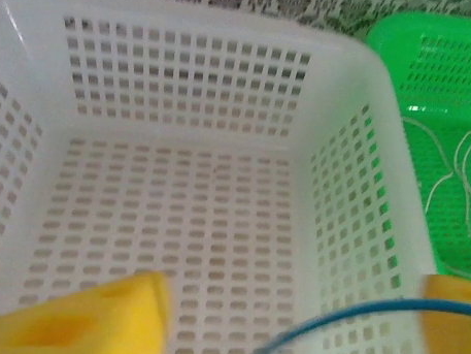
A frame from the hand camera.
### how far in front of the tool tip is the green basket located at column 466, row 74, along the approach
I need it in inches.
Around 11.9in forward.

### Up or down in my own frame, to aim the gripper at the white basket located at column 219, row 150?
Move the gripper down.

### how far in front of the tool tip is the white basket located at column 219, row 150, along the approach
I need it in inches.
Around 8.8in forward.

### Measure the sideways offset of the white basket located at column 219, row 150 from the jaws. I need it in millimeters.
About 61mm left.

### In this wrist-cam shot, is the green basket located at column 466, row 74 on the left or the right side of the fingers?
right

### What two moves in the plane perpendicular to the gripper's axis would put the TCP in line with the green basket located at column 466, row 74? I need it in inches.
Move the gripper 6.4in right and 1.4in down.

